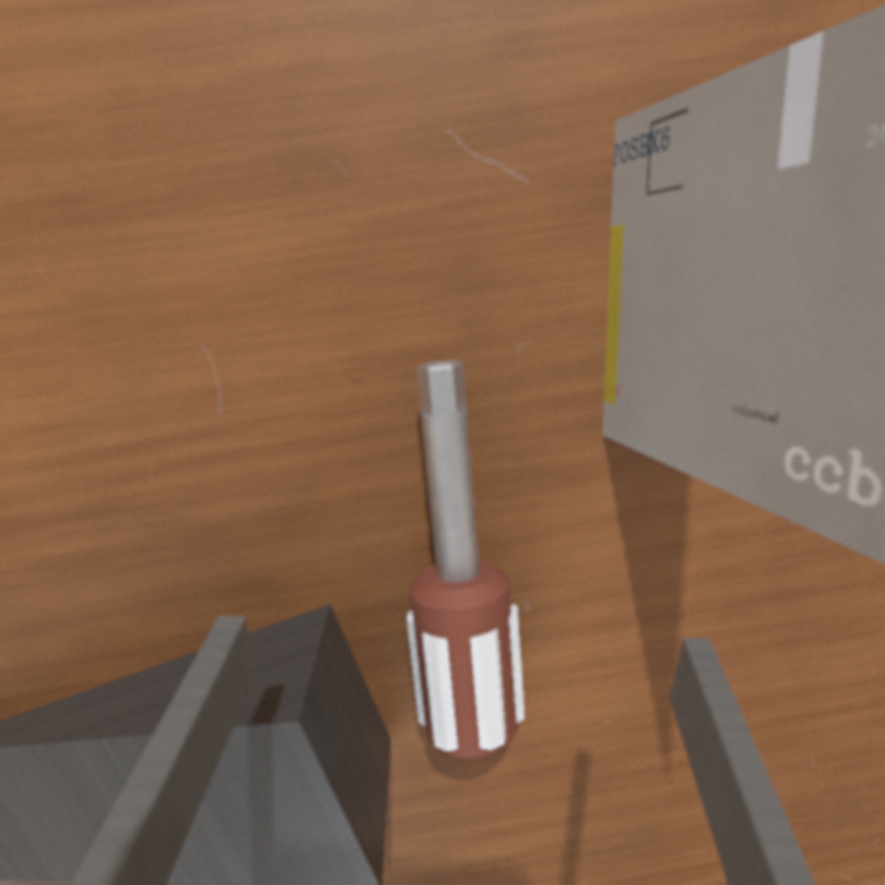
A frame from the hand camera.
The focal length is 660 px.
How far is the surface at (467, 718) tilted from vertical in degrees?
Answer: roughly 84 deg
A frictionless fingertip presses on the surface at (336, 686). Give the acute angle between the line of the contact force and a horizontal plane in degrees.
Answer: roughly 0 deg
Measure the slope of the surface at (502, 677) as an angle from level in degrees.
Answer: roughly 52 deg
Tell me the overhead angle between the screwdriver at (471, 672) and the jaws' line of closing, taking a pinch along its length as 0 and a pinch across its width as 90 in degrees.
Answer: roughly 83 deg
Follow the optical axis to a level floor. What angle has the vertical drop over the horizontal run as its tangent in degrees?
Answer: roughly 76 deg
